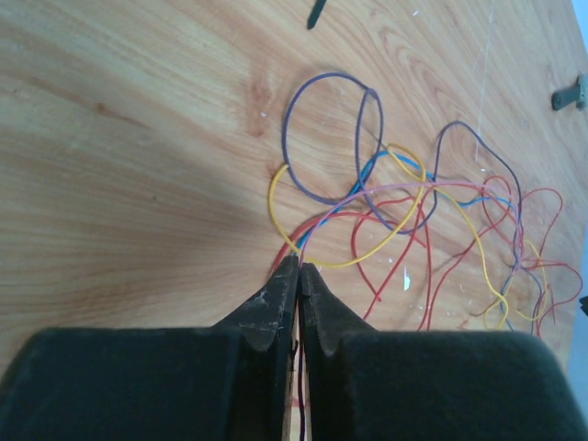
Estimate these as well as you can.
> Say which is more distant from the camera: the surface at (x=445, y=197) or the surface at (x=382, y=61).
The surface at (x=445, y=197)
> From this vantage point, how far off is the surface at (x=392, y=66), in inches?
9.3 inches
> Let me know the depth of the surface at (x=346, y=218). Measure in inches.
8.4 inches
> How long would a straight line from the surface at (x=545, y=142) to the surface at (x=392, y=66) be, in inches?
14.4 inches
